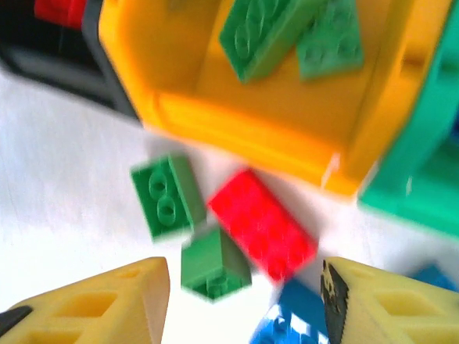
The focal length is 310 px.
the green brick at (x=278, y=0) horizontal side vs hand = right
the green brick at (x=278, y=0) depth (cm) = 14.7
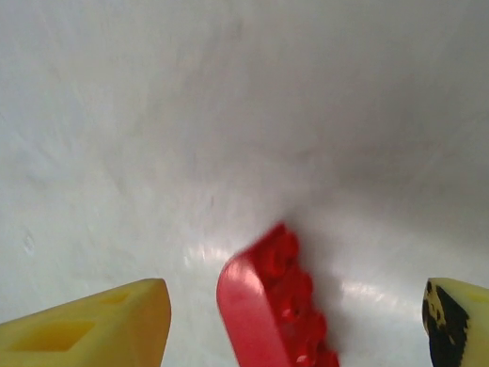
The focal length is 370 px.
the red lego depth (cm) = 11.9
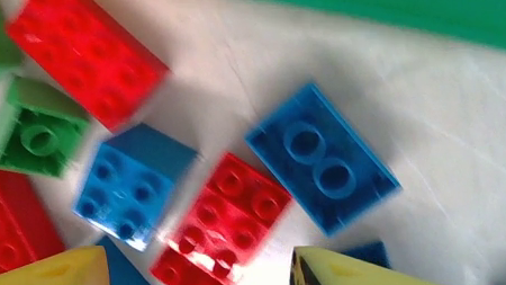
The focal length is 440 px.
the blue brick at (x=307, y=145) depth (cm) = 15.9
